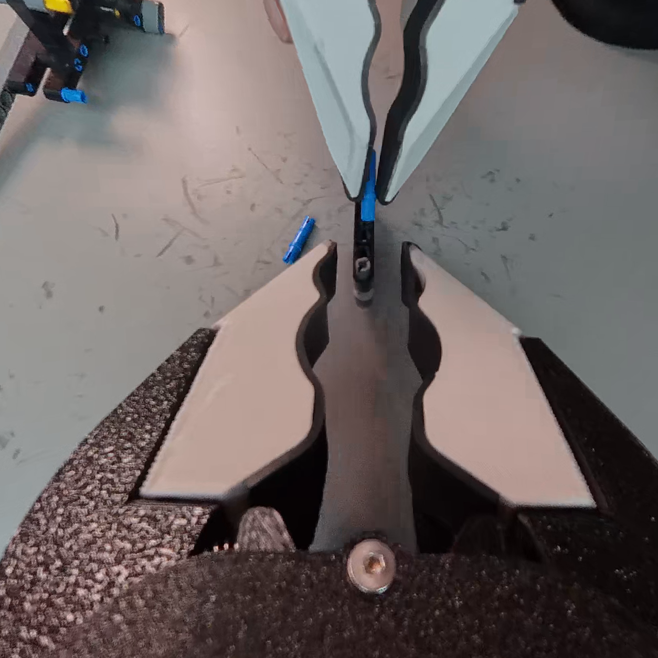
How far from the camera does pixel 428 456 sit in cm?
7.0

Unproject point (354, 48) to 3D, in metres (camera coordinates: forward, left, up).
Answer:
(0.101, -0.008, 0.072)

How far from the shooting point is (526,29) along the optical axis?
8.82 inches

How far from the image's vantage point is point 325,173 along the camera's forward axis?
0.646 ft

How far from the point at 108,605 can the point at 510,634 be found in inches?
1.86

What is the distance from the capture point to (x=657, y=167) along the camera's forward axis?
0.639 ft

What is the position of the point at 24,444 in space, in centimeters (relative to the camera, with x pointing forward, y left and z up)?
(16.4, 10.3, -3.8)

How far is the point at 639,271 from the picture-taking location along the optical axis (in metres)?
0.179

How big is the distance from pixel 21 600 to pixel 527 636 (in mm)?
60

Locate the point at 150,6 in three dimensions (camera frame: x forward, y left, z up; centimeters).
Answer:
(21.1, 8.8, 16.6)

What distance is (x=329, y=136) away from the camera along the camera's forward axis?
12.1cm

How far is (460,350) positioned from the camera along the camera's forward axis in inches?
3.50

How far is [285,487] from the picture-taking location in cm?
7.3

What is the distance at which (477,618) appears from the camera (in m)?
0.049
